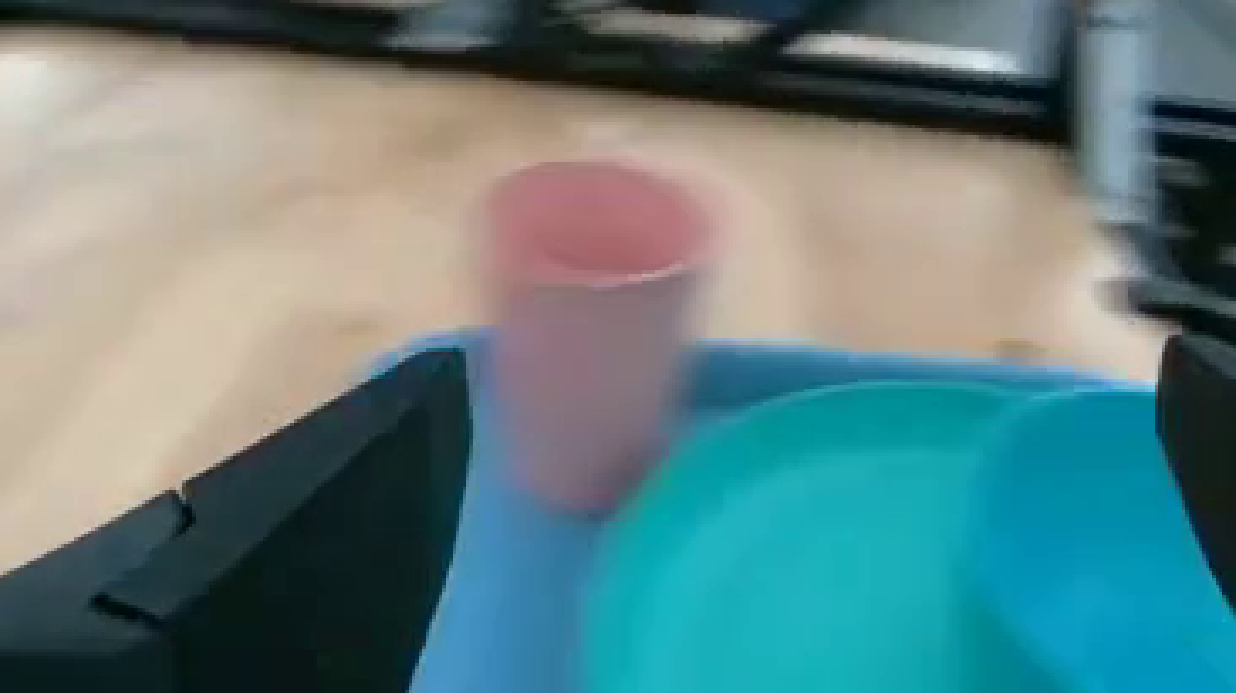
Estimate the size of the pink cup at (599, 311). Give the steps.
Physical size ≈ 11.9 cm
Edges: (599, 163), (599, 508)
Size in the image = 508 − 163 = 345 px
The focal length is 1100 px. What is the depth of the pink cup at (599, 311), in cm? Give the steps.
Depth = focal length × physical size / size in the image = 1100 × 11.9 / 345 = 37.9 cm
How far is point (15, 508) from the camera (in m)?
0.356
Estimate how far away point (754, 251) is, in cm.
56.1
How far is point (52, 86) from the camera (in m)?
0.640
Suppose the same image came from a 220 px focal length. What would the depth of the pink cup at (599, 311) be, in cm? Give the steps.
Depth = focal length × physical size / size in the image = 220 × 11.9 / 345 = 7.6 cm
